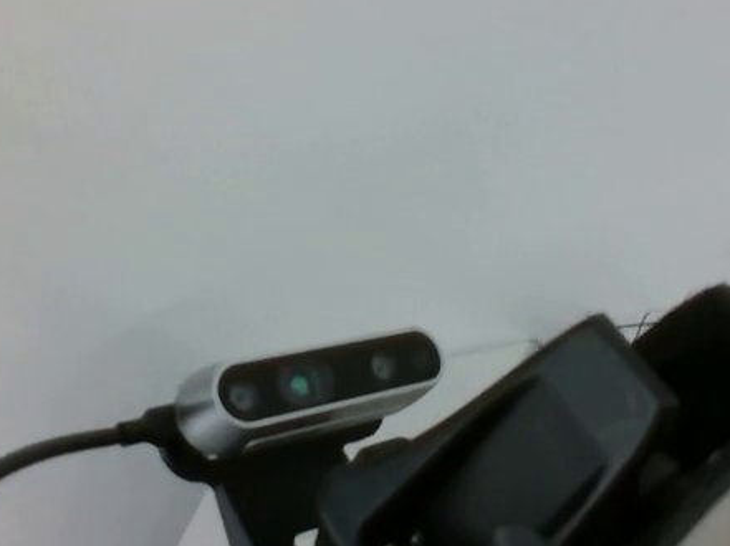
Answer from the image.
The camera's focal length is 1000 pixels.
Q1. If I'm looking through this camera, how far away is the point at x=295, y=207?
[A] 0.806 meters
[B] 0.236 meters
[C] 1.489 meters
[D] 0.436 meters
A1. [A]

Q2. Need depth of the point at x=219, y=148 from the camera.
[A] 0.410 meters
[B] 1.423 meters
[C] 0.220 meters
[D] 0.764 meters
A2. [D]

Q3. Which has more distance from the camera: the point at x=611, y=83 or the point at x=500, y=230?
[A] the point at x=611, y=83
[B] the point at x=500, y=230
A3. [B]

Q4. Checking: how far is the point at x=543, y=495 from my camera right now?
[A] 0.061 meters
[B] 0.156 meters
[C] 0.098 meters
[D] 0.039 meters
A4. [B]

